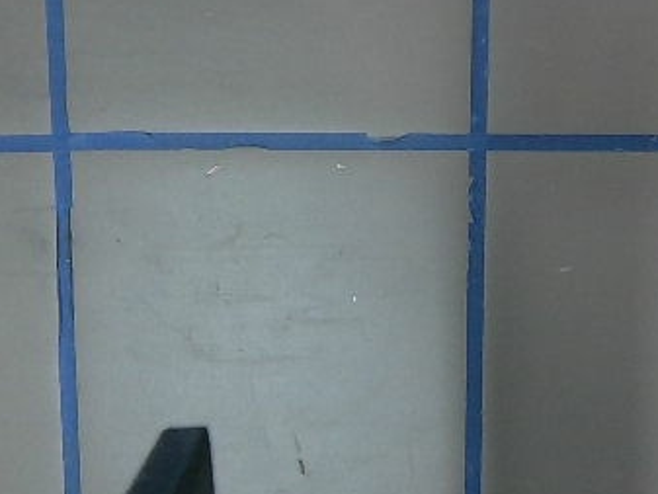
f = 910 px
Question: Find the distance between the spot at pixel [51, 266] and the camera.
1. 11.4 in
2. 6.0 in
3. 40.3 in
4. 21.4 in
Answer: 4.

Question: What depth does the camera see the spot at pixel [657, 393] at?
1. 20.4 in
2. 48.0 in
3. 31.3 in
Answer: 1.

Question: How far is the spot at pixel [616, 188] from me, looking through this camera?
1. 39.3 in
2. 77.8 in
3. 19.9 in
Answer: 3.

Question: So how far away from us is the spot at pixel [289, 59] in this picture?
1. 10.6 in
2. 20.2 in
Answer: 2.

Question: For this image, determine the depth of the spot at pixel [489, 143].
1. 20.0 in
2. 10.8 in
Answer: 1.

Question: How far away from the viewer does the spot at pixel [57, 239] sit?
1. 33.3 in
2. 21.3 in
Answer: 2.

